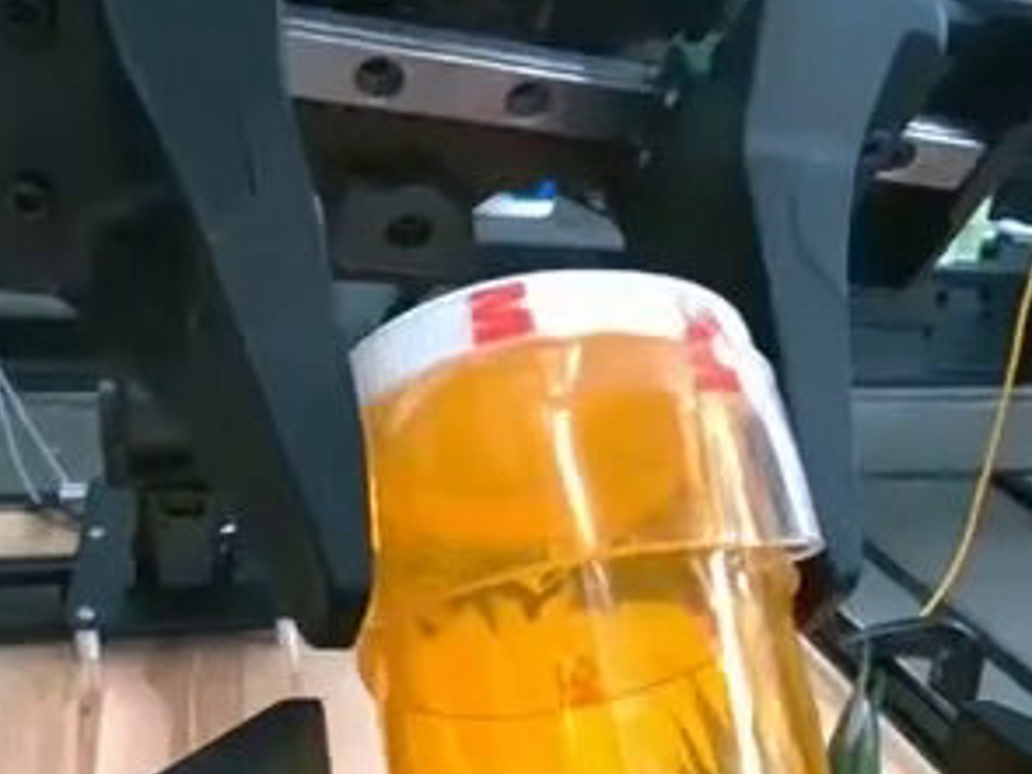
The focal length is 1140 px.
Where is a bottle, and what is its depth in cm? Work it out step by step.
Location: (613, 688)
Endpoints: (379, 717), (804, 646)
Size in the image = √((804 − 379)² + (717 − 646)²) = 431 px
Physical size ≈ 3.8 cm
Depth = focal length × physical size / size in the image = 1140 × 3.8 / 431 = 10.1 cm
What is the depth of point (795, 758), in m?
0.096
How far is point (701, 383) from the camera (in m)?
0.101
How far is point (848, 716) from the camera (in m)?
0.418
